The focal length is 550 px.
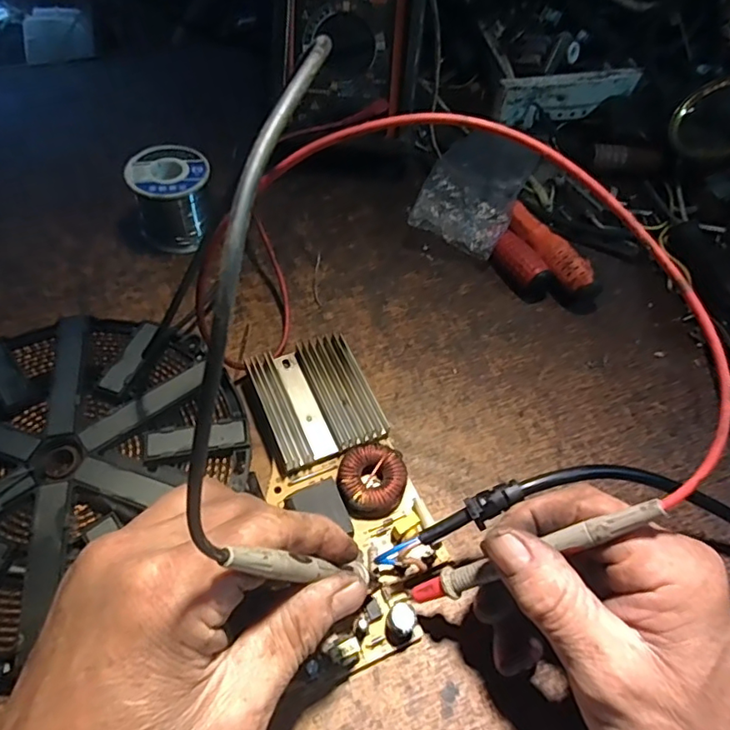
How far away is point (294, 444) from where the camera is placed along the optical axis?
0.968 feet

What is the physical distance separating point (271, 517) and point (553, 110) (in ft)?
1.451

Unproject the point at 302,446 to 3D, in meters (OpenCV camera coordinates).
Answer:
(-0.034, 0.043, 0.295)

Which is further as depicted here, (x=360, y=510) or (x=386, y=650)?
(x=360, y=510)

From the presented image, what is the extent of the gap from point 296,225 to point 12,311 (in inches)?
7.56

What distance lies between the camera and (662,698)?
0.190m

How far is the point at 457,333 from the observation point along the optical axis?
359mm

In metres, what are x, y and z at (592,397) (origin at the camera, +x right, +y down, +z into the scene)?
(0.140, 0.020, 0.339)

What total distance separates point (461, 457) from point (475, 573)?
0.279 feet

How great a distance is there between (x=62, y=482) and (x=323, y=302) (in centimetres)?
18.3

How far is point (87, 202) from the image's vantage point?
0.398 metres

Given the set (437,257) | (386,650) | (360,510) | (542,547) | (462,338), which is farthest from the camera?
(437,257)

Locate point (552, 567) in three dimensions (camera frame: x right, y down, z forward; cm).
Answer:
(7.0, 7.5, 20.6)

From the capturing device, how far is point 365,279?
1.245 ft

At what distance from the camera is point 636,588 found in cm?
20.0

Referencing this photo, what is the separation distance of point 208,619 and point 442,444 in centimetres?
17.6

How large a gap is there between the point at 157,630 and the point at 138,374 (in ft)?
0.586

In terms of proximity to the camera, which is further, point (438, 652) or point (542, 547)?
point (438, 652)

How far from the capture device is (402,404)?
326mm

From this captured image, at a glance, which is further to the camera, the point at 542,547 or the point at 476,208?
the point at 476,208

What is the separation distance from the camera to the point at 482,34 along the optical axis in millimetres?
503

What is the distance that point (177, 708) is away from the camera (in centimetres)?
16.0

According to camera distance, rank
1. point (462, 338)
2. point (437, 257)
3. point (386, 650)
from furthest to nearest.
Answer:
point (437, 257)
point (462, 338)
point (386, 650)
